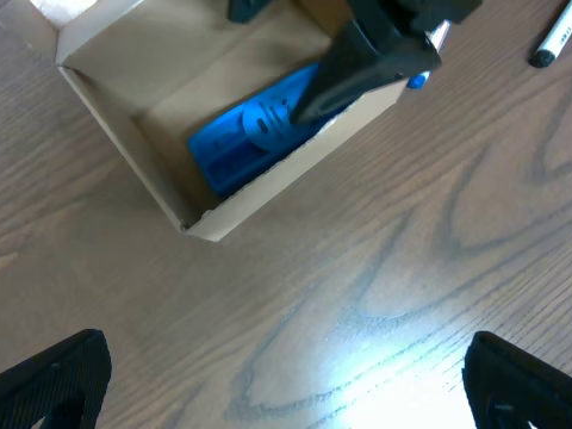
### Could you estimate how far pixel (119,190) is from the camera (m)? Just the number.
0.332

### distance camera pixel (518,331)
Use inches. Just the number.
11.8

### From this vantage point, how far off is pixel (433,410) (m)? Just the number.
0.295

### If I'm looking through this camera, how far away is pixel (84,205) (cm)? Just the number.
33.1

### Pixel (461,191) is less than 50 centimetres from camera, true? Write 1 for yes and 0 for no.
1

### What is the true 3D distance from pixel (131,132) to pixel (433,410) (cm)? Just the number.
31.2

